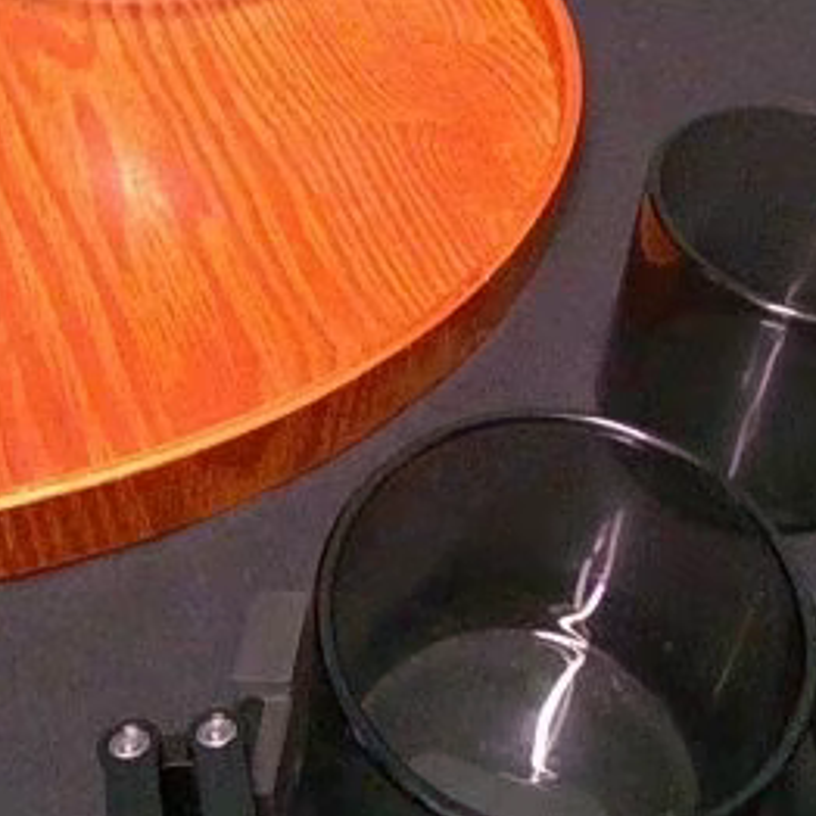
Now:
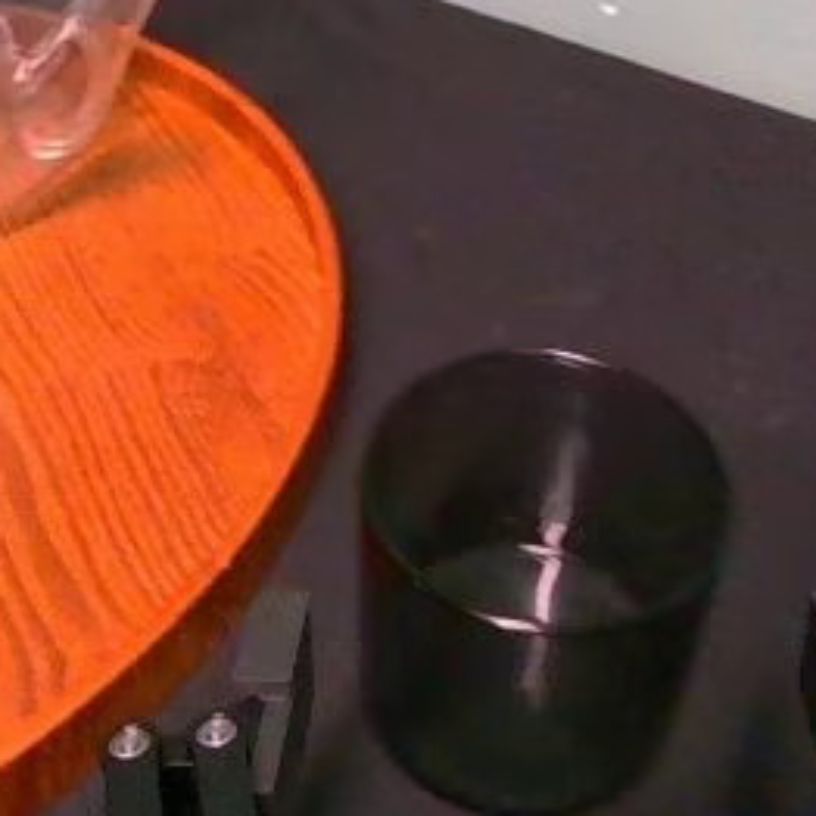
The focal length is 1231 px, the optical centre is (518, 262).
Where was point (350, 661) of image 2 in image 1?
[589, 385]
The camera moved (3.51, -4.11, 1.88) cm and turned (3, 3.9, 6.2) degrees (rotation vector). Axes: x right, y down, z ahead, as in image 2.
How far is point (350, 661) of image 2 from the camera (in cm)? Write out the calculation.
Match in image 1: (589, 385)
Lens distortion: small
Corrected for the turn = (589, 385) rotated by (-3, -3.9, -6.2) degrees = (522, 446)
Shift in y = 446 − 661 = -215 px
Pixels from centre = 446 − 262 = 184 px
Depth = (focal length × move down − pixels from centre × move ahead) / shift = (1231 × (-4.11) − 184 × 1.88) / (-215) = (-5059.41 − 345.92) / (-215) = -5405.33 / (-215) = 25.1 cm
